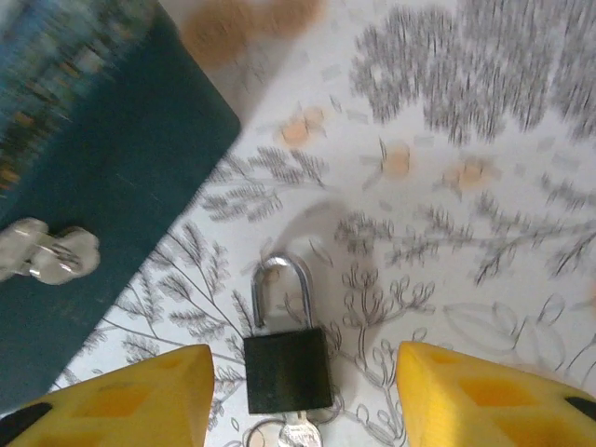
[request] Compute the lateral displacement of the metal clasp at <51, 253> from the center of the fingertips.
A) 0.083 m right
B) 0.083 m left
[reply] B
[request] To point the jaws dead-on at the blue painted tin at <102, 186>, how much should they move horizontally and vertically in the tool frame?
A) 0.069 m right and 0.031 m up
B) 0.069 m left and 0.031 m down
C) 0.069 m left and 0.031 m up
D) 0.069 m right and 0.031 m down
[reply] C
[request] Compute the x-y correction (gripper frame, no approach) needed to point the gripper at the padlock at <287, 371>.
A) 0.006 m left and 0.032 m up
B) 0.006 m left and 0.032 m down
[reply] B
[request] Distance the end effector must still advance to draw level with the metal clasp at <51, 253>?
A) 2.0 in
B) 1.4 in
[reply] B
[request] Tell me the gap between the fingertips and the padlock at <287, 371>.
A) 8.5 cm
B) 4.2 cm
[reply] B
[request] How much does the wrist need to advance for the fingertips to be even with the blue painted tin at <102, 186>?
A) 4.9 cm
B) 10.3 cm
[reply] A
